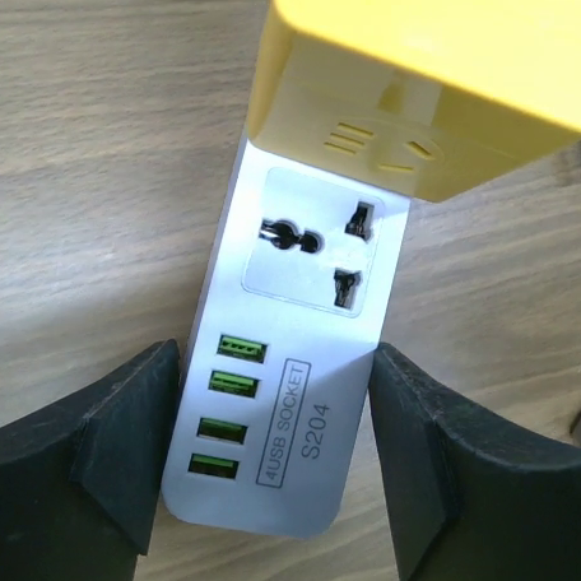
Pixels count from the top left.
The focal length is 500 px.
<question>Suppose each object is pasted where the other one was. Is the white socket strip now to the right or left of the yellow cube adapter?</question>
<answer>Right.</answer>
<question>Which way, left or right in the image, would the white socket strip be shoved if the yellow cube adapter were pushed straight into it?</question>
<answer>Left.</answer>
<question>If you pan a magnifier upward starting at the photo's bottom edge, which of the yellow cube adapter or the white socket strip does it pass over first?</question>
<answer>The white socket strip.</answer>
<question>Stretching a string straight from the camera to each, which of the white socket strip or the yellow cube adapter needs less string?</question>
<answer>The yellow cube adapter.</answer>
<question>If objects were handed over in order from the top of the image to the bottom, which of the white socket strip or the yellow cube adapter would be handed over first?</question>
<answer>The yellow cube adapter.</answer>
